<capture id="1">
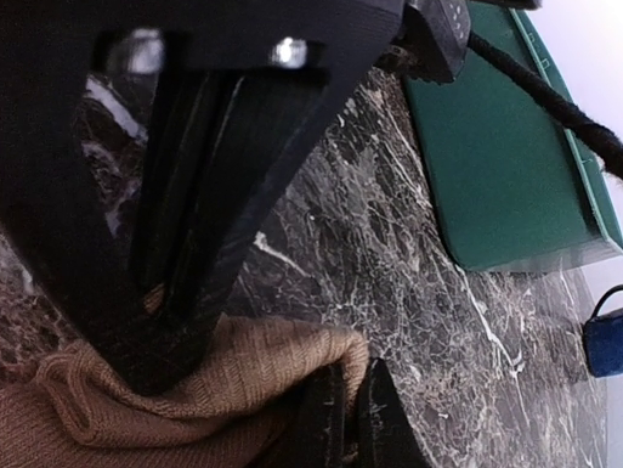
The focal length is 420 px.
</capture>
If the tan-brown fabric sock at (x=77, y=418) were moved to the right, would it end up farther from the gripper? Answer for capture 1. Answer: No.
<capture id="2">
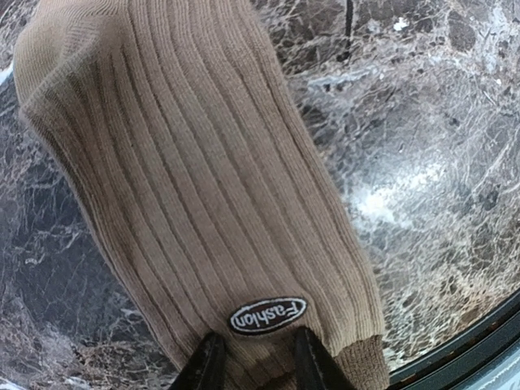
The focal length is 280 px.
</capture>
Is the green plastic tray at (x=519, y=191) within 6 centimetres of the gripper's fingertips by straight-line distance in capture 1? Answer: No.
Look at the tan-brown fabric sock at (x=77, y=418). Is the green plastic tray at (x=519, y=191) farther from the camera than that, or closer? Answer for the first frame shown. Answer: Farther.
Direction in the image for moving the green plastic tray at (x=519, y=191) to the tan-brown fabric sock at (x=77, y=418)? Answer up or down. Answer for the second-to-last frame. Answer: Down.
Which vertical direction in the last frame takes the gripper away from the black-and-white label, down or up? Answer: Down.
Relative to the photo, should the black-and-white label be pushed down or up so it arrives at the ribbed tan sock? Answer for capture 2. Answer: Up.
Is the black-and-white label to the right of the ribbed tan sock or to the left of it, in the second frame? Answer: Right.
